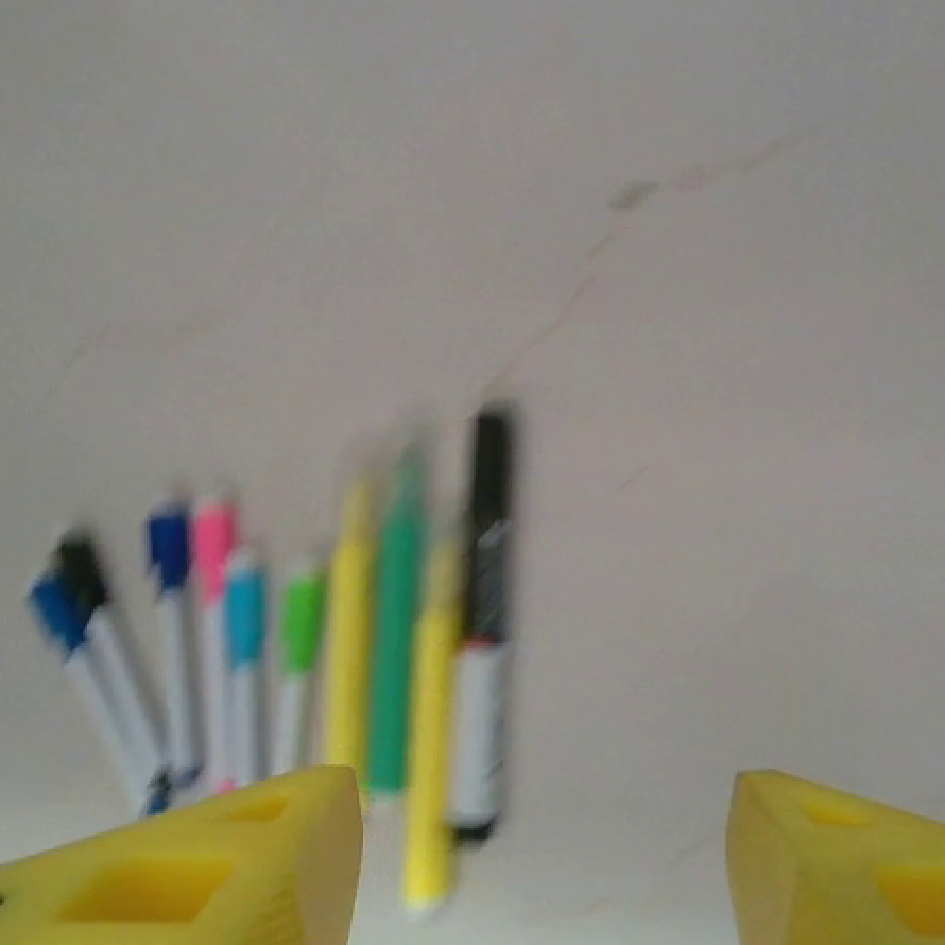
How far to go forward till I'm level with the black cap seen at (81, 572)? Reply in plain English. Still 0.211 m.
What's the horizontal offset of the black whiteboard pen seen at (483, 659) from the tool tip in this view? Reply in plain English. Close to 0.020 m left.
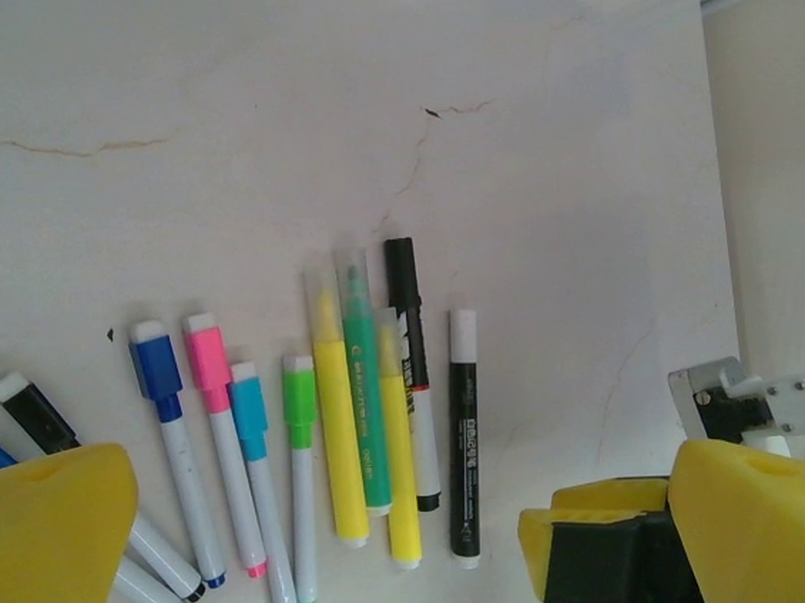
How far to go forward till I'm level with the white cap seen at (463, 320)? Reply in plain English. Still 0.216 m.
What's the horizontal offset of the white cap seen at (463, 320) from the tool tip in this view? Reply in plain English. Close to 0.039 m right.
